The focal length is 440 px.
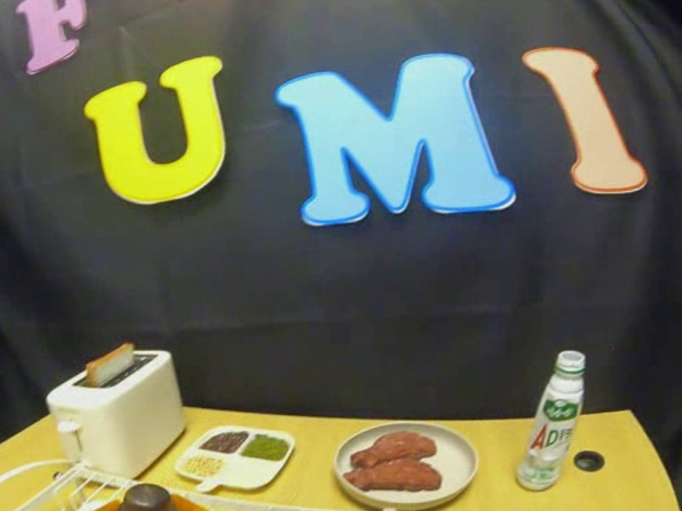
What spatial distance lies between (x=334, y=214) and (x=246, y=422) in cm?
44.2

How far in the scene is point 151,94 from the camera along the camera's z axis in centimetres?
76.1

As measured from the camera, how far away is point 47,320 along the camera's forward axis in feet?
2.77

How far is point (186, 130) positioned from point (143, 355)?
0.48 metres

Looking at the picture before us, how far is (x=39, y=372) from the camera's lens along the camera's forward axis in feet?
2.82

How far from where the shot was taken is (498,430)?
667mm

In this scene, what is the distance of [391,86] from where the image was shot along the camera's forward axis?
0.69m

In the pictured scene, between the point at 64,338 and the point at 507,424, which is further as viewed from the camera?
the point at 64,338

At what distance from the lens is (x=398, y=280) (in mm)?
721

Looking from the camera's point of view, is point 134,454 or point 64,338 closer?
point 134,454

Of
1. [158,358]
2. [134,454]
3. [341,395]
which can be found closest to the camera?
[134,454]

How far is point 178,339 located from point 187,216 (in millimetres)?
277

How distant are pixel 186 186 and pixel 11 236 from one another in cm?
51.1

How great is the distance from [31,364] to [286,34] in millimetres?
1067

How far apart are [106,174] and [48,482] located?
68.3 cm

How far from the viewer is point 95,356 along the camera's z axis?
32.66 inches

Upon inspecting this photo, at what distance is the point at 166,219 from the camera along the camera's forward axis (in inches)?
30.65

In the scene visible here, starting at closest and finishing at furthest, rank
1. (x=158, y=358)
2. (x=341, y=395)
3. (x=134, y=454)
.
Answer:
(x=134, y=454) → (x=158, y=358) → (x=341, y=395)

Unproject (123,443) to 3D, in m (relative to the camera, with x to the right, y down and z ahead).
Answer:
(-0.281, 0.295, 0.487)

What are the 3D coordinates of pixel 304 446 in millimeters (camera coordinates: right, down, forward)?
(-38, 339, 632)

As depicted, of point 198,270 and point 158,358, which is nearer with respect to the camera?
point 158,358

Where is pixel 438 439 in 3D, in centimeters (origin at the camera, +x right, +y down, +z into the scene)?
(17.1, 29.7, 60.5)

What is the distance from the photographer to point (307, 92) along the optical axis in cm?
71.9
